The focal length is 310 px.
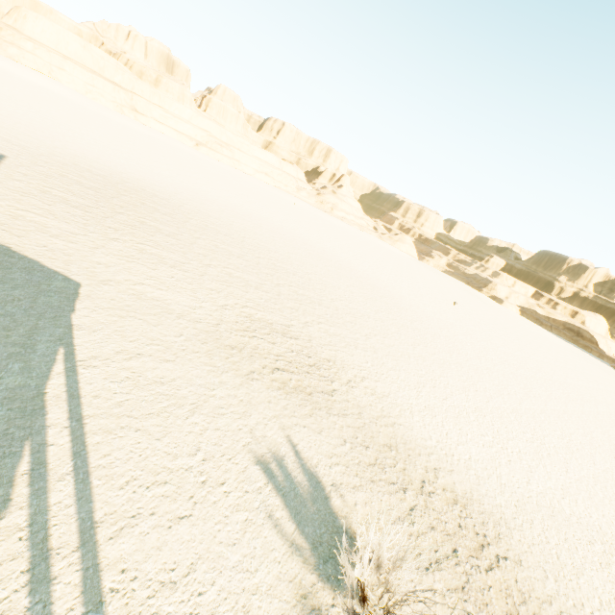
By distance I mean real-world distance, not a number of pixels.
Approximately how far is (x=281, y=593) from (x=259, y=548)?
24.8 inches

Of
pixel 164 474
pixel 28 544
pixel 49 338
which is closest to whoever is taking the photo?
pixel 28 544

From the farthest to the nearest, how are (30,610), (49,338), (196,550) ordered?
(49,338) → (196,550) → (30,610)

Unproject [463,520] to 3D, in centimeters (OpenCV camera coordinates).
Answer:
(369, 503, 727)

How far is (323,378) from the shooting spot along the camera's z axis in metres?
10.0

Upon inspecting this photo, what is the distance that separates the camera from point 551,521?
8.80 m

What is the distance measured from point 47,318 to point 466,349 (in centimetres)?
2364

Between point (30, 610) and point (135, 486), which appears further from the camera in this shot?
point (135, 486)

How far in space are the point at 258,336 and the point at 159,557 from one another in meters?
6.77

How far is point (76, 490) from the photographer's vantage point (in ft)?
14.3

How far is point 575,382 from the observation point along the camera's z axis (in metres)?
31.1

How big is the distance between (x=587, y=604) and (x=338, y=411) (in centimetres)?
664

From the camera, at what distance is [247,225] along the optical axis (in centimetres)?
2588

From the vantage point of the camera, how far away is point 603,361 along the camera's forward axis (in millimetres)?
69688

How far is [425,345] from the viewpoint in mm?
18578

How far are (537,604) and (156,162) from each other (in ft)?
131

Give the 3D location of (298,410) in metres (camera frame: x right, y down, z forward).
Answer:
(-0.24, 2.70, 8.02)

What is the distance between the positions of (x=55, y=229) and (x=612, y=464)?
26362mm

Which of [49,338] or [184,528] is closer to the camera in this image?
[184,528]

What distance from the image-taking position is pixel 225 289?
12555 millimetres

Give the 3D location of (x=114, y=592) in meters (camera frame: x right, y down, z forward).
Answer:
(-2.28, 3.38, 3.65)

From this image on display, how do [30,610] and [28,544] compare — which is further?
[28,544]

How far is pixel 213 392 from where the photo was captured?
7.22 meters
